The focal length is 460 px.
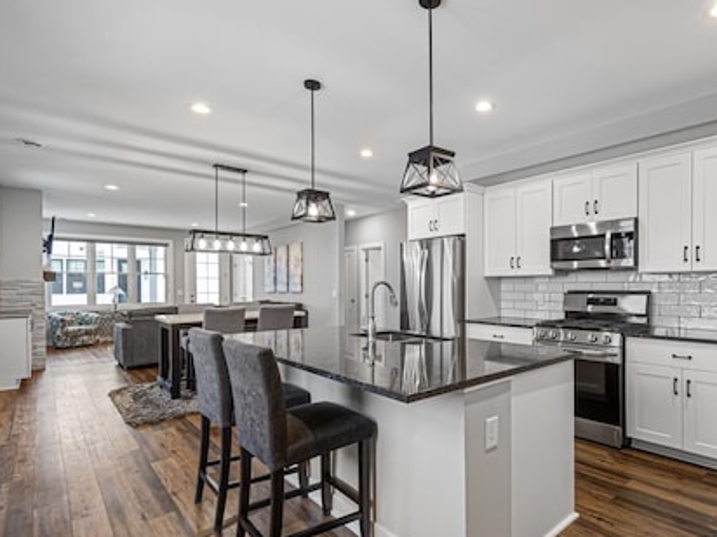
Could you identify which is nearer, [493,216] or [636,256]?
[636,256]

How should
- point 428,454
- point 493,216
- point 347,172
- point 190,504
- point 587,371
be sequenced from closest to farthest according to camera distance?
point 428,454 < point 190,504 < point 587,371 < point 493,216 < point 347,172

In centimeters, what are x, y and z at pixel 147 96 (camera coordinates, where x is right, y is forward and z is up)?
(-149, 369, 124)

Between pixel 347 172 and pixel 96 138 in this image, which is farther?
pixel 347 172

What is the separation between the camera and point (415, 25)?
2.49 meters

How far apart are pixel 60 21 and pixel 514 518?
3385mm

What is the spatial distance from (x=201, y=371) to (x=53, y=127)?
3173 millimetres

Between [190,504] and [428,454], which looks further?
[190,504]

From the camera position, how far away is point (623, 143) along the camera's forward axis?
3.57 meters

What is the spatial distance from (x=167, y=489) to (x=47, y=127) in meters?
3.38

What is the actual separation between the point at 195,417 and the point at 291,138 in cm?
276

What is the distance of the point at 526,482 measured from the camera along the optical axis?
77.6 inches

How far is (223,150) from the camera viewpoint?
496cm

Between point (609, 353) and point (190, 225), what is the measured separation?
928cm

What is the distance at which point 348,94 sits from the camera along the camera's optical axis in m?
3.43

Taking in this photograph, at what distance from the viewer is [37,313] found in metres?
7.25

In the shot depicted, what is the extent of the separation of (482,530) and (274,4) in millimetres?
2601

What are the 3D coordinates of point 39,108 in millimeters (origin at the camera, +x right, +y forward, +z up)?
(-2432, 4084, 1232)

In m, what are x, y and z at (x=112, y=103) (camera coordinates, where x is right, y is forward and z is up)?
(-1.81, 3.87, 1.23)

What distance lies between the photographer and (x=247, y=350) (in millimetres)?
1934

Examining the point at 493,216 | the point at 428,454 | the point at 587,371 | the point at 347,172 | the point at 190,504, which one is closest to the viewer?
the point at 428,454

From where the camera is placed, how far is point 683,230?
3.13 m

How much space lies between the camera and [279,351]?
8.09 ft
